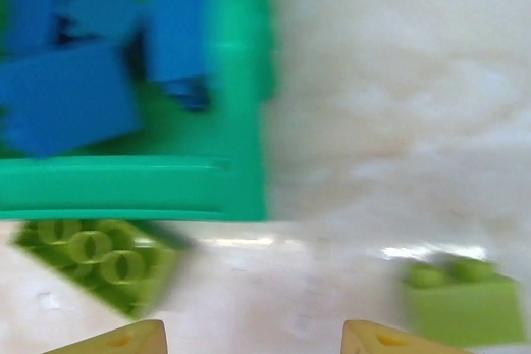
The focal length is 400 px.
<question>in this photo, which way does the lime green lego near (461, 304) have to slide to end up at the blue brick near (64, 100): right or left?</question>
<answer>left</answer>
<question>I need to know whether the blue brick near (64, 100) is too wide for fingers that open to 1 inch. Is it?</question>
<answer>yes</answer>
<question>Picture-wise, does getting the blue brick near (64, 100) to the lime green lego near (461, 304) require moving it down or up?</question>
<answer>down</answer>
